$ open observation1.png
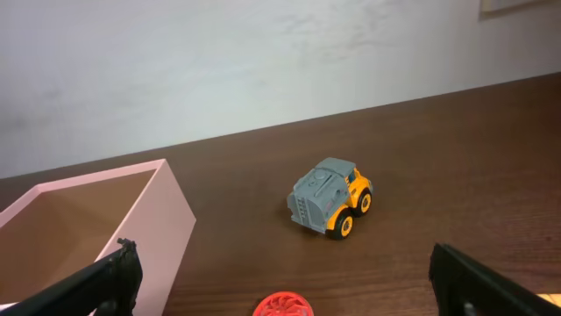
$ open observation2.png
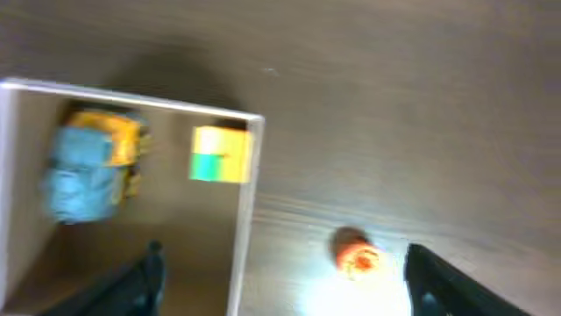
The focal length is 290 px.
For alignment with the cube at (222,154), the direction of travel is left.
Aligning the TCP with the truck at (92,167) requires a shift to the left.
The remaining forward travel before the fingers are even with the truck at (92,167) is 5.7 in.
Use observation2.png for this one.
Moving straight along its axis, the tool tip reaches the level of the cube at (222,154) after 7.1 in.
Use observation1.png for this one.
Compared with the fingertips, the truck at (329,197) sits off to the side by 2.0 in to the right.
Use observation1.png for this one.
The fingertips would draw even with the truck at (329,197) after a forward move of 6.7 in.
